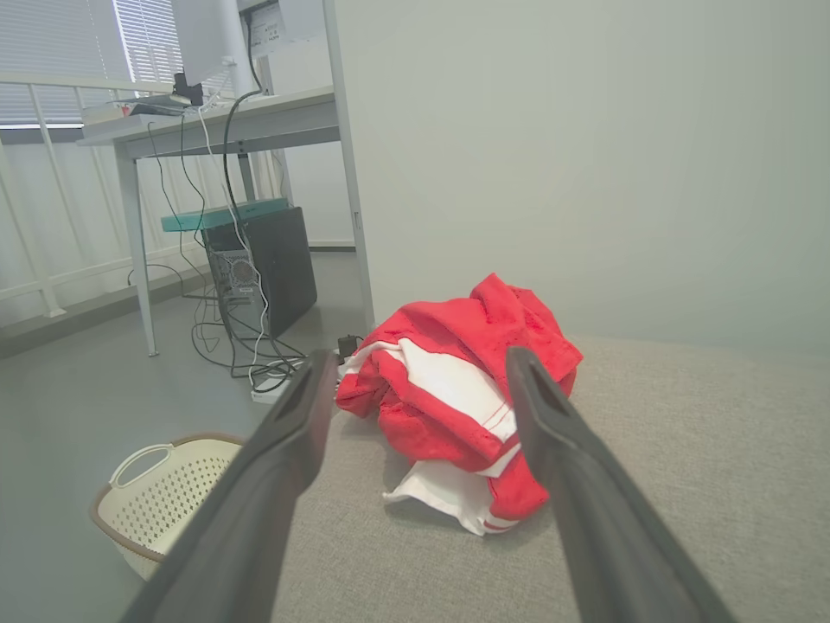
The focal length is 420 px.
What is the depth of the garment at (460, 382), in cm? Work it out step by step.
Physical span ≈ 16.7 cm
Endpoints: (420, 302), (527, 515)
Span in the image = √((527 - 420)² + (515 - 302)²) = 238 px
Distance = focal length × physical span / span in the image = 420 × 16.7 / 238 = 29.5 cm
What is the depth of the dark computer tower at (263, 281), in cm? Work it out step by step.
Physical span ≈ 38.6 cm
Endpoints: (251, 216), (274, 334)
Span in the image = √((274 - 251)² + (334 - 216)²) = 120 px
Distance = focal length × physical span / span in the image = 420 × 38.6 / 120 = 135.1 cm
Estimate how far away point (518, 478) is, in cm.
25.0
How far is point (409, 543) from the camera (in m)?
0.264
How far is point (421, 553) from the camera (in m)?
0.257
